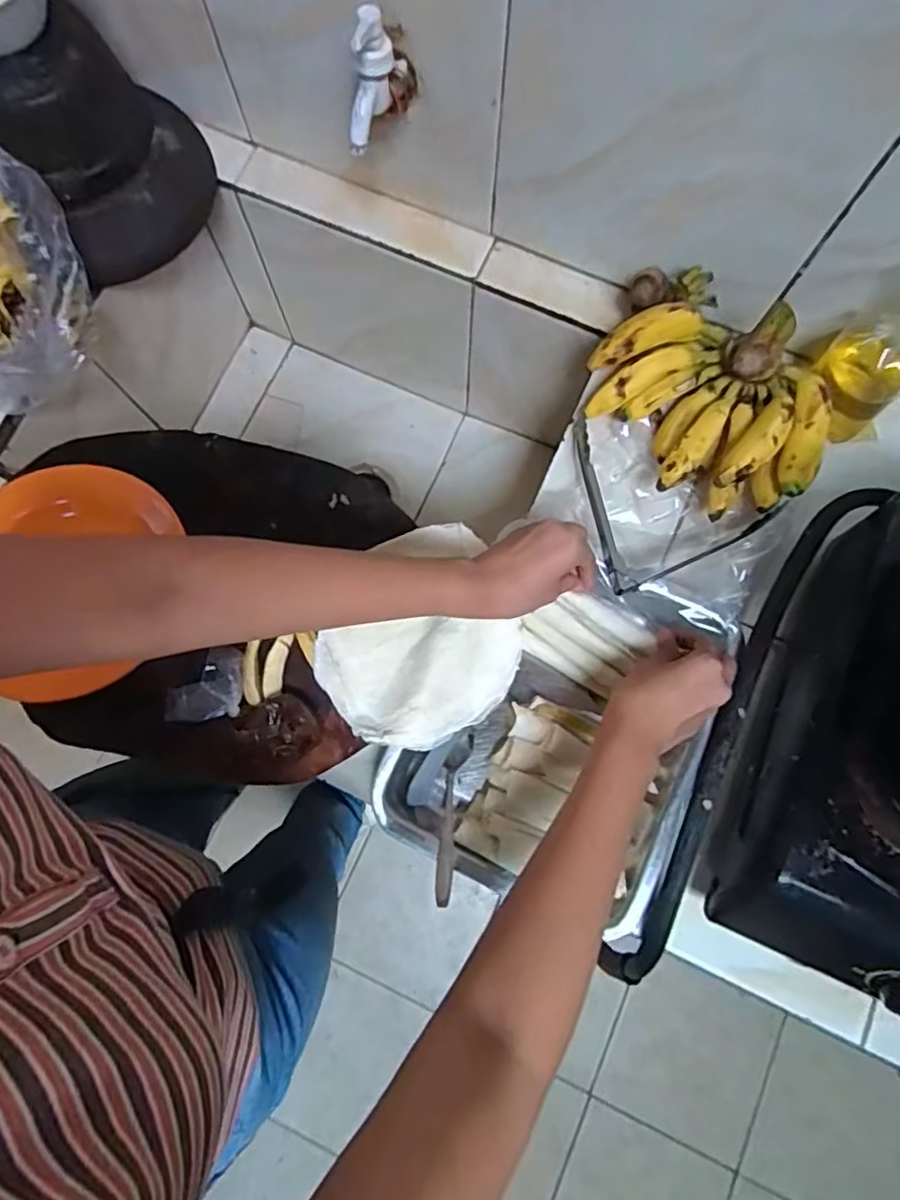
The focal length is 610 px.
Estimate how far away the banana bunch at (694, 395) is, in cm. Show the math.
Opposite edges: (582, 409), (832, 409)
Real size ≈ 23.0 cm
Apparent size = 832 - 582 = 250 px
Distance from the camera = focal length × real size / apparent size = 610 × 23.0 / 250 = 56.1 cm
